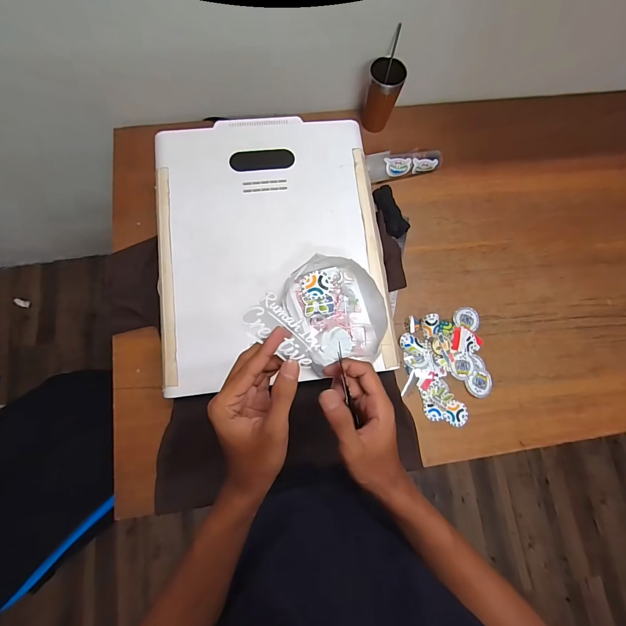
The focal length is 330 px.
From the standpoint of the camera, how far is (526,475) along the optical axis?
144.4 centimetres

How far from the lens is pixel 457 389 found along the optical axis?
0.729 metres

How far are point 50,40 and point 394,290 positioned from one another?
69.79 inches

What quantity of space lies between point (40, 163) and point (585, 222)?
210.3 centimetres

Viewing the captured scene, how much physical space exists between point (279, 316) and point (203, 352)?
1.004ft

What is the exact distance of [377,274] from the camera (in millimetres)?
604

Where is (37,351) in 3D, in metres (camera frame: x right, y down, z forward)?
(-1.240, 0.171, 1.488)

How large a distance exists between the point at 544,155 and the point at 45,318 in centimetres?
200.0

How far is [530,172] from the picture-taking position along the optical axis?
0.875m

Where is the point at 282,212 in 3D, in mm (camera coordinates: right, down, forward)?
(-58, -190, 621)

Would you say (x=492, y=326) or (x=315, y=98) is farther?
(x=315, y=98)

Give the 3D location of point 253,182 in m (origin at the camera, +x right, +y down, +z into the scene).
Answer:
(-0.114, -0.248, 0.628)

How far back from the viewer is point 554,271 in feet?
2.679

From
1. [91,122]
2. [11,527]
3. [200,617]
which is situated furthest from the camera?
[91,122]

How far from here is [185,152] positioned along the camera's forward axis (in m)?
0.626

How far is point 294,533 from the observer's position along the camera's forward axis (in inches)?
14.97

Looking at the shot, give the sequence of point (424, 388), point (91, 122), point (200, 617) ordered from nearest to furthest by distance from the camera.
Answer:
1. point (200, 617)
2. point (424, 388)
3. point (91, 122)

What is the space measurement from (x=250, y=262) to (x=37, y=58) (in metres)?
1.573

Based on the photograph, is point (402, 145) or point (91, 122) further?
point (91, 122)

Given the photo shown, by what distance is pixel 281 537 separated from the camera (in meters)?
0.376

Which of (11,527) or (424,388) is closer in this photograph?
(424,388)

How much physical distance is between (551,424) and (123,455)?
913mm

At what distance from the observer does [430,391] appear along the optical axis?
0.724 meters
